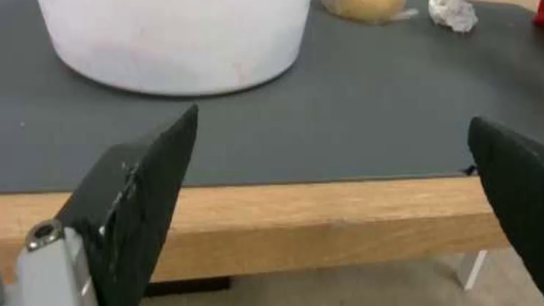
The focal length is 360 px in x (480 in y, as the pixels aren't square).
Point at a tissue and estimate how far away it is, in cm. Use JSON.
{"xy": [453, 8], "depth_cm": 42.9}
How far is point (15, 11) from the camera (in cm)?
29.3
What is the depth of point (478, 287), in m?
1.28
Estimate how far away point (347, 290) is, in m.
1.20
